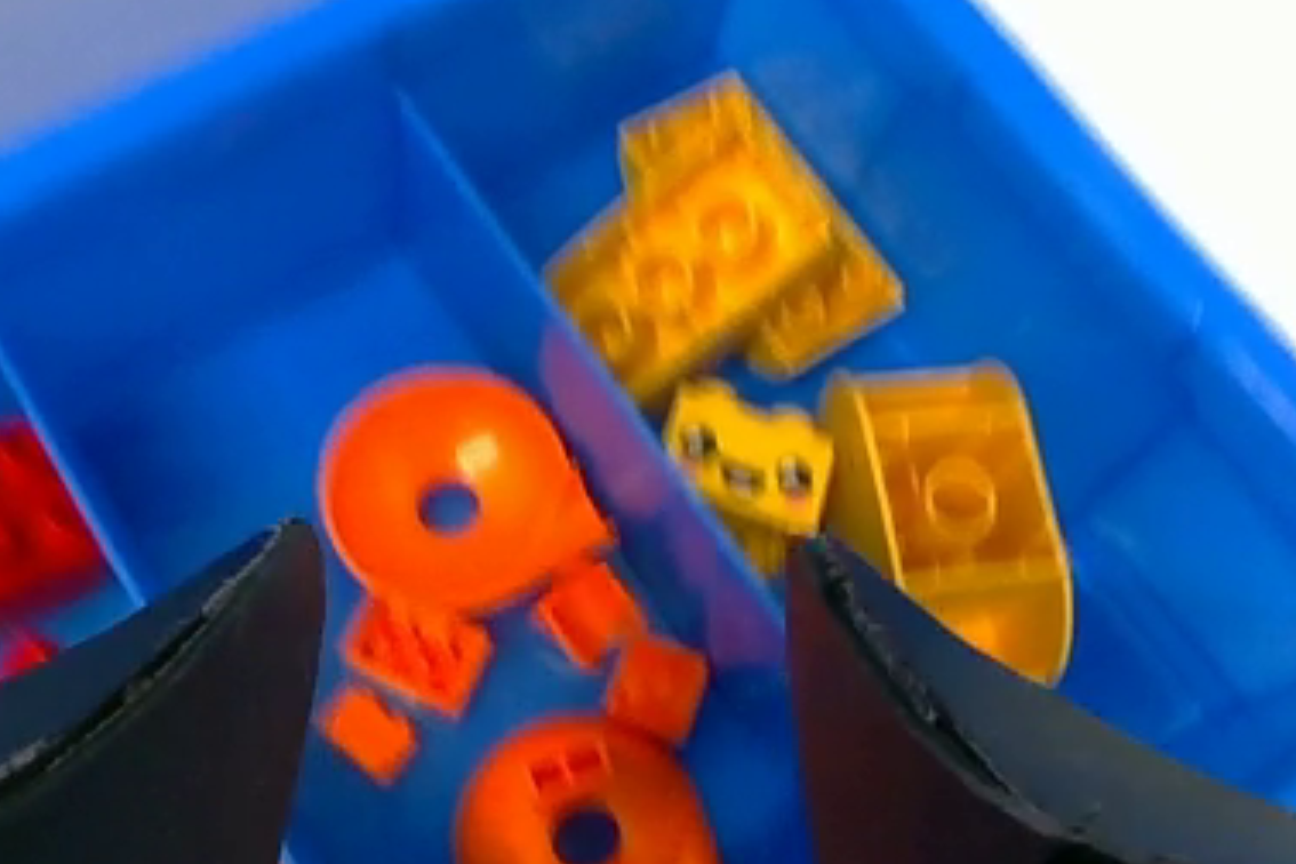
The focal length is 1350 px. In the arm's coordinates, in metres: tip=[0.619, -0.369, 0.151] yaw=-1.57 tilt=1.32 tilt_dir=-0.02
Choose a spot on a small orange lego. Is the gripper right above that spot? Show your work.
Small orange lego: at (588, 608)
Where the gripper would land: (522, 742)
Offset right in the picture ≈ 0.012 m
Offset up in the picture ≈ 0.028 m
Picture right, in the arm's axes = (cos(yaw), sin(yaw)) = (cos(-1.57), sin(-1.57)) = (0.001, -1.000)
Picture up, in the arm's axes = (-sin(yaw), cos(yaw)) = (1.000, 0.001)
Move = offset right × picture right + offset up × picture up = 0.012 × (0.001, -1.000) + 0.028 × (1.000, 0.001) = (0.028, -0.012) m
Goal = tip + move = (0.619, -0.369) + (0.028, -0.012) = (0.647, -0.381) m
Length of the move = √(0.028² + (-0.012)²) = 0.030 m
Lined up (within 0.02 m)? 0.030 ≥ 0.02, so no
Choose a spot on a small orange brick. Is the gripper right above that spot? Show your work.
Small orange brick: at (656, 687)
Where the gripper would land: (522, 742)
Offset right in the picture ≈ 0.026 m
Offset up in the picture ≈ 0.012 m
Picture right, in the arm's axes = (cos(yaw), sin(yaw)) = (cos(-1.57), sin(-1.57)) = (0.001, -1.000)
Picture up, in the arm's axes = (-sin(yaw), cos(yaw)) = (1.000, 0.001)
Move = offset right × picture right + offset up × picture up = 0.026 × (0.001, -1.000) + 0.012 × (1.000, 0.001) = (0.012, -0.026) m
Goal = tip + move = (0.619, -0.369) + (0.012, -0.026) = (0.631, -0.395) m
Length of the move = √(0.012² + (-0.026)²) = 0.029 m
Lined up (within 0.02 m)? 0.029 ≥ 0.02, so no
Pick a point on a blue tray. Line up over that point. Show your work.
Blue tray: at (327, 207)
Where the gripper would land: (522, 742)
Offset right in the picture ≈ -0.043 m
Offset up in the picture ≈ 0.097 m
Picture right, in the arm's axes = (cos(yaw), sin(yaw)) = (cos(-1.57), sin(-1.57)) = (0.001, -1.000)
Picture up, in the arm's axes = (-sin(yaw), cos(yaw)) = (1.000, 0.001)
Move = offset right × picture right + offset up × picture up = -0.043 × (0.001, -1.000) + 0.097 × (1.000, 0.001) = (0.097, 0.043) m
Goal = tip + move = (0.619, -0.369) + (0.097, 0.043) = (0.716, -0.326) m
Length of the move = √(0.097² + 0.043²) = 0.106 m
Lined up to begin with (within 0.02 m)? 0.106 ≥ 0.02, so no
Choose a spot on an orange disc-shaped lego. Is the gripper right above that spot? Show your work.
Orange disc-shaped lego: at (450, 488)
Where the gripper would land: (522, 742)
Offset right in the picture ≈ -0.016 m
Offset up in the picture ≈ 0.051 m
Picture right, in the arm's axes = (cos(yaw), sin(yaw)) = (cos(-1.57), sin(-1.57)) = (0.001, -1.000)
Picture up, in the arm's axes = (-sin(yaw), cos(yaw)) = (1.000, 0.001)
Move = offset right × picture right + offset up × picture up = -0.016 × (0.001, -1.000) + 0.051 × (1.000, 0.001) = (0.051, 0.016) m
Goal = tip + move = (0.619, -0.369) + (0.051, 0.016) = (0.670, -0.353) m
Length of the move = √(0.051² + 0.016²) = 0.053 m
Lined up (within 0.02 m)? 0.053 ≥ 0.02, so no
